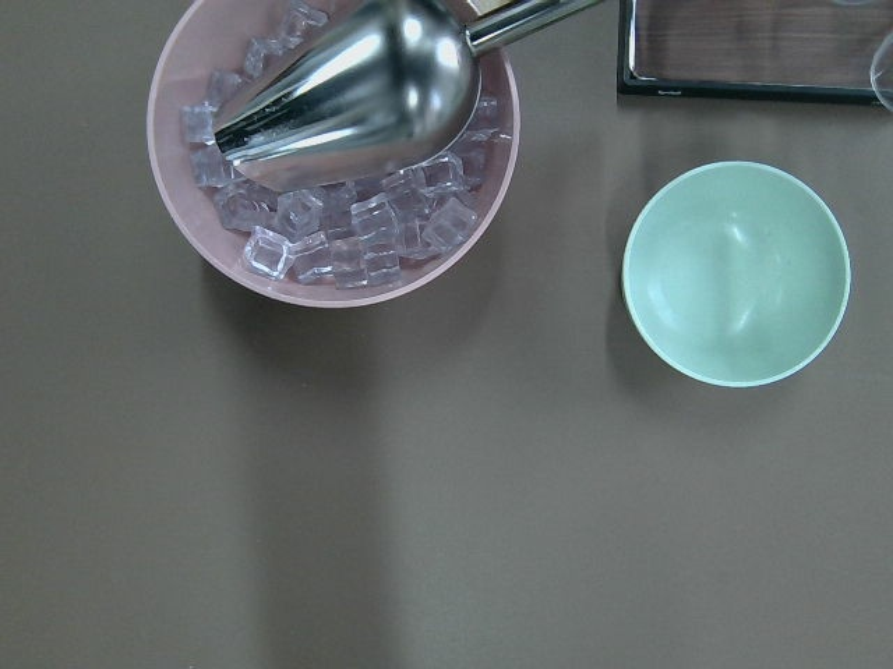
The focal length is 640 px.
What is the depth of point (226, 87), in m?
0.377
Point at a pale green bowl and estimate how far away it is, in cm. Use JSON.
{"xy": [736, 261], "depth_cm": 43.0}
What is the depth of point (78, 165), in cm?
44.0
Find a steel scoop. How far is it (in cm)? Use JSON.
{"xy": [380, 96], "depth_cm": 33.0}
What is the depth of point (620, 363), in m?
0.435
